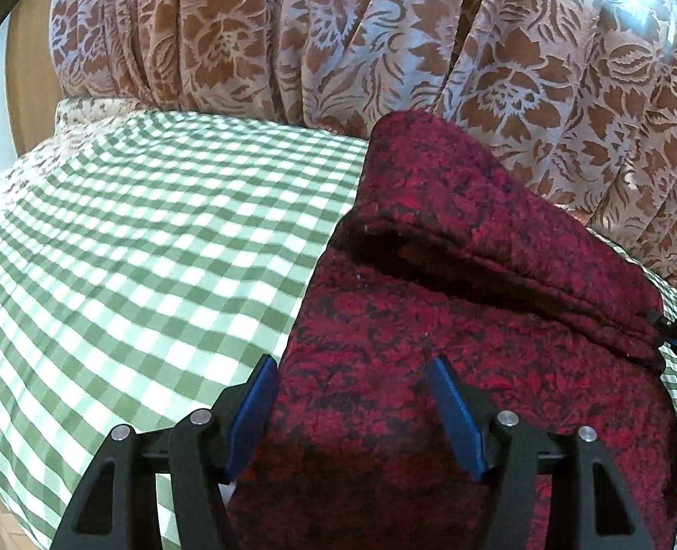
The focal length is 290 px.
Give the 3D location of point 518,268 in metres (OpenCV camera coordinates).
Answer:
(0.115, -0.005, 0.163)

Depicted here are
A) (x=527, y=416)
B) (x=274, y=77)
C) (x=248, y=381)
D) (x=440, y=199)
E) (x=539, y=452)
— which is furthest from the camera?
(x=274, y=77)

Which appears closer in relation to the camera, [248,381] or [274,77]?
[248,381]

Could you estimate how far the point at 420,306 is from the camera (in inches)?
6.75

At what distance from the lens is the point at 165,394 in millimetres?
122

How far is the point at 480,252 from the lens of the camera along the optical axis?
0.526 feet

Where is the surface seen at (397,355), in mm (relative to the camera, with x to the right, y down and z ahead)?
(30, 41, 143)

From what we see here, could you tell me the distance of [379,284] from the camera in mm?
178

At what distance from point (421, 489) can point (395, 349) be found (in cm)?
7.2

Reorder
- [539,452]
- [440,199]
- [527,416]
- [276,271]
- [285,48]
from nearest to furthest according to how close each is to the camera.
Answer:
[539,452] < [527,416] < [440,199] < [276,271] < [285,48]

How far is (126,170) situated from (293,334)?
0.330 metres

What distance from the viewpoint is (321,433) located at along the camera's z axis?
4.22 inches

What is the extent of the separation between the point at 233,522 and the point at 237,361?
0.084m

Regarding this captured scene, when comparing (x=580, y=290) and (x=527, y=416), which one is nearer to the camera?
(x=527, y=416)

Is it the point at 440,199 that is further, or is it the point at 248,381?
the point at 440,199

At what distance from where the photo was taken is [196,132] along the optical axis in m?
0.358

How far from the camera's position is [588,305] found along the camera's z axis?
169 mm

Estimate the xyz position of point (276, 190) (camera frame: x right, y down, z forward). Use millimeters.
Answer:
(-61, -82, 273)

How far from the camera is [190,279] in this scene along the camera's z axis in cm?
18.4

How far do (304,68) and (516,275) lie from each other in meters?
0.383

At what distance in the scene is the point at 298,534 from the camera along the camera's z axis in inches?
2.95

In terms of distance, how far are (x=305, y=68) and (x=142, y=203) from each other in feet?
0.933

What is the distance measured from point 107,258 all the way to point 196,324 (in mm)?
121
